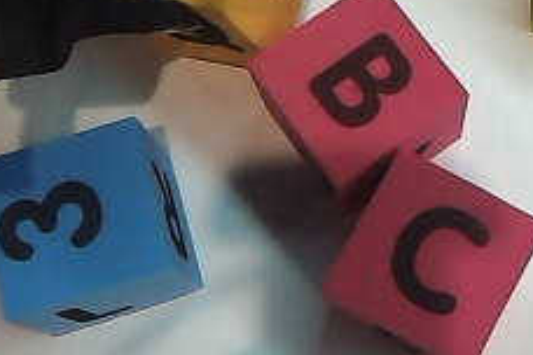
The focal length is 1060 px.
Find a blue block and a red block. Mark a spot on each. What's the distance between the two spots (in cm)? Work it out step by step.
Blue block: at (82, 209), depth ≈ 31.6 cm
Red block: at (431, 265), depth ≈ 31.3 cm
Gap in the image plane ≈ 10.5 cm
Depth gap = 31.6 - 31.3 = 0.3 cm
Distance = √(gap in the image plane² + depth gap²) = √(10.5² + 0.3²) = 10.5 cm
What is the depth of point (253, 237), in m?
0.365
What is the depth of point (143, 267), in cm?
31.0
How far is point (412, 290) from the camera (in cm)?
31.1
